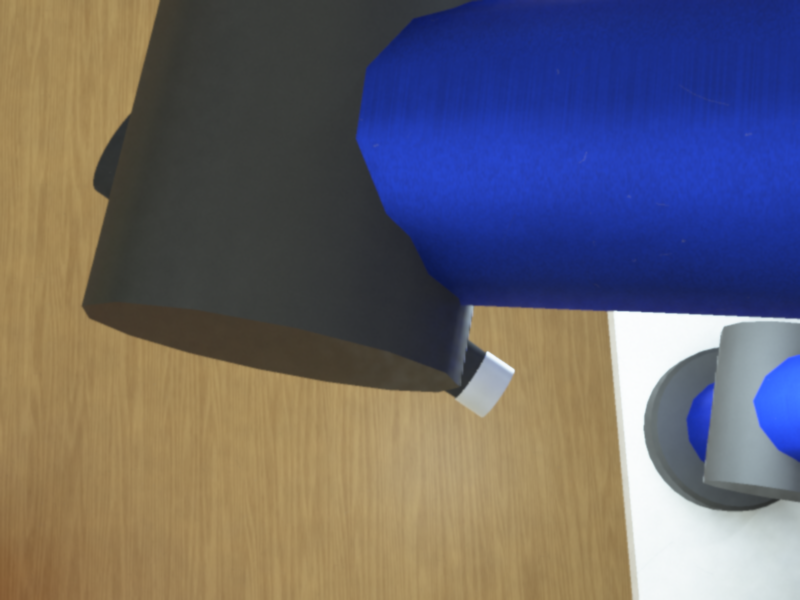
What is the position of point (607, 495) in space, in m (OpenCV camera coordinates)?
(0.332, 0.313, 1.557)

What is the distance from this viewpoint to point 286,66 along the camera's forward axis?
22.9 cm

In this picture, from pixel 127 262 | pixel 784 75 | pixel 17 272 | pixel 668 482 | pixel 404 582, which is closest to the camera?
pixel 784 75

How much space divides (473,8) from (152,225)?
9.3 centimetres

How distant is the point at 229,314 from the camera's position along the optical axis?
0.711ft

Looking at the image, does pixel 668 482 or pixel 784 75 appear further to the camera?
pixel 668 482

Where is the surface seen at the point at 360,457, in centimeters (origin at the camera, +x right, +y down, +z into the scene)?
(-6.4, 25.4, 157.0)

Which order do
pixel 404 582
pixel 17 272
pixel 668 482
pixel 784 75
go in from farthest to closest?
pixel 17 272
pixel 404 582
pixel 668 482
pixel 784 75

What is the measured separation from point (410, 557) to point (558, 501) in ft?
0.83

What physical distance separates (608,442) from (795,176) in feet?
4.69

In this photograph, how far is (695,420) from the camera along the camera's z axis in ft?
2.54

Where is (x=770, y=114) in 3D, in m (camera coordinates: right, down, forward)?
(0.073, -0.036, 0.191)

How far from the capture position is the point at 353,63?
22.9 cm

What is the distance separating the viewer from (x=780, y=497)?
0.70 metres

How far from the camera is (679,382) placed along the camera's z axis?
2.643ft

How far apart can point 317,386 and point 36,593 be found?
544mm

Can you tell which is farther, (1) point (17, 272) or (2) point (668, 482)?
(1) point (17, 272)

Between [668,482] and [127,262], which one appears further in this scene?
[668,482]

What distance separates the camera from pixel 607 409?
1.58 metres

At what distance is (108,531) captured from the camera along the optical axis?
154.8cm

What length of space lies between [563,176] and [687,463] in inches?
25.03

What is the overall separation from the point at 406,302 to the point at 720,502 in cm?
63.4

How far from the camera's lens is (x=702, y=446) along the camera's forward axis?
0.77 meters
